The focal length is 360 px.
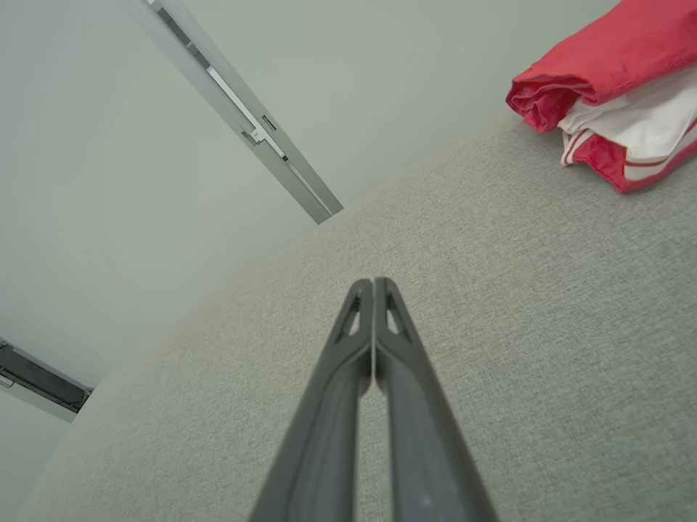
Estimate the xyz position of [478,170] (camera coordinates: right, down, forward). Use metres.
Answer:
(0.125, -0.087, 0.338)

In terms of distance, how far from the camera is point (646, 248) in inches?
7.41

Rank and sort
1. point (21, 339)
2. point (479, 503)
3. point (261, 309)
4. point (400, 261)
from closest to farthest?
point (479, 503) → point (400, 261) → point (261, 309) → point (21, 339)

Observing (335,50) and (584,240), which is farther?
(335,50)

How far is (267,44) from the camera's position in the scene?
26.12 inches

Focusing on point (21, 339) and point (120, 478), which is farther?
point (21, 339)

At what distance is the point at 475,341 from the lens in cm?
21.4

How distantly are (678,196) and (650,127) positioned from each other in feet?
0.145

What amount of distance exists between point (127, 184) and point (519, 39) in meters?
0.873

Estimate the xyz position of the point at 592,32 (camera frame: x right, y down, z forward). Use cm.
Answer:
(20.2, -18.9, 28.0)

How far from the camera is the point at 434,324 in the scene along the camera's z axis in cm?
24.2

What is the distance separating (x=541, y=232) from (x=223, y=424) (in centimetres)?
29.4

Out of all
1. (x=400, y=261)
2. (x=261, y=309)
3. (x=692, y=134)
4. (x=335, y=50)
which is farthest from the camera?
(x=335, y=50)

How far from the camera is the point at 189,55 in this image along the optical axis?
674 millimetres

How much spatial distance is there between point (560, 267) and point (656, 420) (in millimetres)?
94

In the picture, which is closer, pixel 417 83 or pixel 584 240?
pixel 584 240

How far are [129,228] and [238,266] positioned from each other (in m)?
0.271

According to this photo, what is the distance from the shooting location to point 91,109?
727mm

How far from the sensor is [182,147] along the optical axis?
2.534 ft

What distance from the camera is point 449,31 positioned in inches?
25.54

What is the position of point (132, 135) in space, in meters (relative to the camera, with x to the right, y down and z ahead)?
(-0.451, -0.263, 0.757)

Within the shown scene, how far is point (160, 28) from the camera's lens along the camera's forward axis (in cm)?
64.9

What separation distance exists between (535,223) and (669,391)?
0.132m
